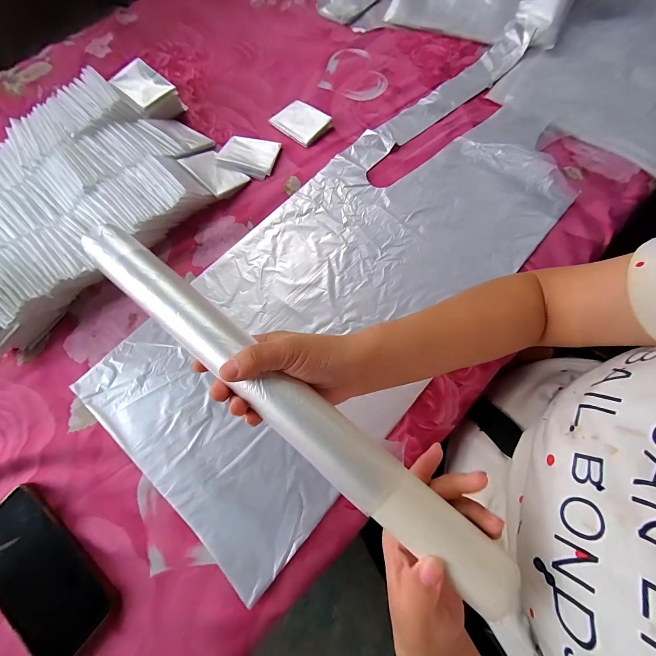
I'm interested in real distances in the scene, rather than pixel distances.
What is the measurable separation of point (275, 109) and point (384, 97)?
180 millimetres

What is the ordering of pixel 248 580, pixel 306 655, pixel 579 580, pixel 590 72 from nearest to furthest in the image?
pixel 579 580, pixel 248 580, pixel 590 72, pixel 306 655

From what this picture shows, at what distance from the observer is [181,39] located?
0.517 m

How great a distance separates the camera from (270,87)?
468mm

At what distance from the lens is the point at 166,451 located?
1.001 feet

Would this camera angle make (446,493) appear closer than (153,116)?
Yes

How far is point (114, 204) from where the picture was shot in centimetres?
35.3

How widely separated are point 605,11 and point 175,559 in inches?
40.08

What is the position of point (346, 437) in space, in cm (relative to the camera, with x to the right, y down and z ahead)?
(1.3, 7.9, 20.3)

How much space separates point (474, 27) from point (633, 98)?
28.2 cm

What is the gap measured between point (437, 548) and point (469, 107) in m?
0.580

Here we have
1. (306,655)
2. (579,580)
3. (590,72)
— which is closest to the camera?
(579,580)

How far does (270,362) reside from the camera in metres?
0.194

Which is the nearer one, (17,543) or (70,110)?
(17,543)

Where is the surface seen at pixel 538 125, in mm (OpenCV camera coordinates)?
(323, -310, 431)

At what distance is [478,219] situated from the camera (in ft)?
1.287

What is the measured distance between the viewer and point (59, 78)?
0.480 metres

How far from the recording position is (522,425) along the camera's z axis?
0.989 feet

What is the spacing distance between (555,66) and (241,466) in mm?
756

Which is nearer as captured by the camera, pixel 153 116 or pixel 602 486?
pixel 602 486

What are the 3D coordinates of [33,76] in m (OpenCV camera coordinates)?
(-0.504, -0.431, 0.482)

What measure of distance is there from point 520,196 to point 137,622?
0.658 meters

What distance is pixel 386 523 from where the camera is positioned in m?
0.184
